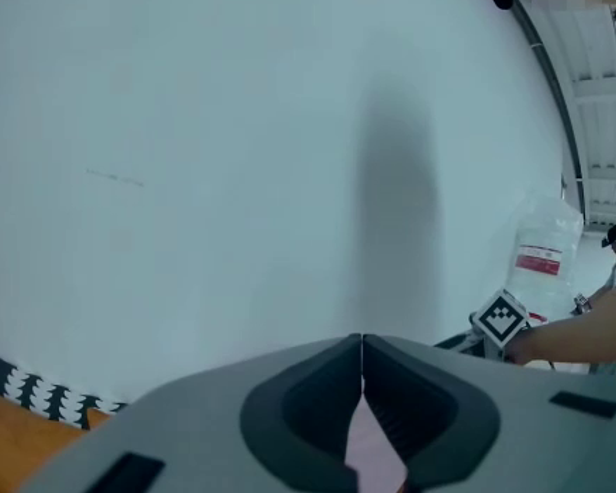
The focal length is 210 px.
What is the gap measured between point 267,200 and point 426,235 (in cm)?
35.5

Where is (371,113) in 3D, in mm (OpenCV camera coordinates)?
(112, -254, 343)

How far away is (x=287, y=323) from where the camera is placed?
36.7cm

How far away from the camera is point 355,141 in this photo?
344 mm

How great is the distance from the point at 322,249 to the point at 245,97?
27.1cm

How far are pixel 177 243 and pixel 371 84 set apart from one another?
17.04 inches

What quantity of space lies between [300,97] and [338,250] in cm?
26.8

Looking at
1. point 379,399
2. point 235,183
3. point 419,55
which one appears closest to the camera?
point 379,399

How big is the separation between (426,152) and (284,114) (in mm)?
320

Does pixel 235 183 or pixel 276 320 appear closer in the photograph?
pixel 235 183

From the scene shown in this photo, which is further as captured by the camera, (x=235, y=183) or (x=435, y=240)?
(x=435, y=240)

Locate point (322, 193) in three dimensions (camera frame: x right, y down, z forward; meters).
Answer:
(0.023, -0.088, 0.344)

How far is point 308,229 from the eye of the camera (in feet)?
1.144

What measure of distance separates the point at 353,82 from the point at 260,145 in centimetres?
21.4

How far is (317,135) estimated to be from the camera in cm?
32.3

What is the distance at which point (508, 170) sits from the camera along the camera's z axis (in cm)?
53.9

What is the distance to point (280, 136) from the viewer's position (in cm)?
30.8

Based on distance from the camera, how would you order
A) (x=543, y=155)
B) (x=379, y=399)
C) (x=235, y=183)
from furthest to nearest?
(x=543, y=155) → (x=235, y=183) → (x=379, y=399)

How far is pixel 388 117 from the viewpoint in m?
0.355

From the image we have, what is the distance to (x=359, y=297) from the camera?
40.5 cm

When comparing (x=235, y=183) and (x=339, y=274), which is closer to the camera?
(x=235, y=183)

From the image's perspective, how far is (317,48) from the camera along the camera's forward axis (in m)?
0.289

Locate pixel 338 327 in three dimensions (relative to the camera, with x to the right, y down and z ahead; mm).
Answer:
(55, 161, 403)
